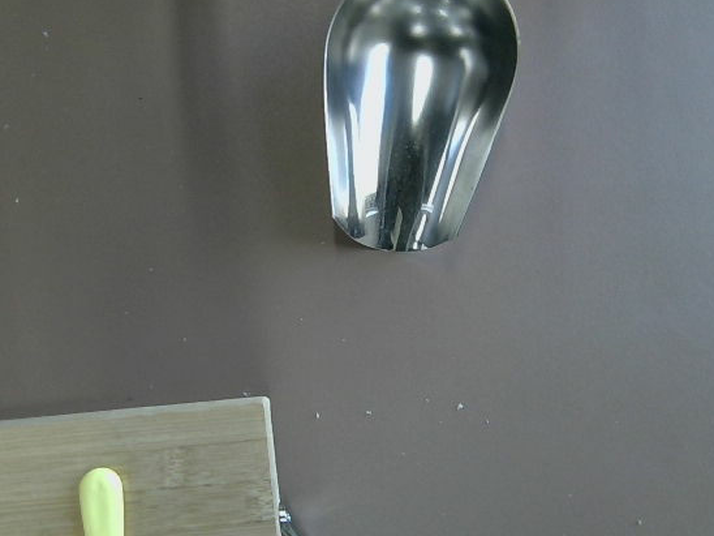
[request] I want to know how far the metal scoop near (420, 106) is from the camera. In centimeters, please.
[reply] 32.3 cm.
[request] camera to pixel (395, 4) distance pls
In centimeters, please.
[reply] 31.2 cm.
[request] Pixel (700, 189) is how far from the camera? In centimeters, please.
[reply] 34.8 cm.
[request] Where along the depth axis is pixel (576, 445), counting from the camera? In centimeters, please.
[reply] 34.6 cm.
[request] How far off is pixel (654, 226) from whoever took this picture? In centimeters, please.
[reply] 34.8 cm.
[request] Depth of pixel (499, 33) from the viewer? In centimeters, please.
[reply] 30.6 cm.
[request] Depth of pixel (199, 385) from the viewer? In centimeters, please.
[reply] 34.0 cm.
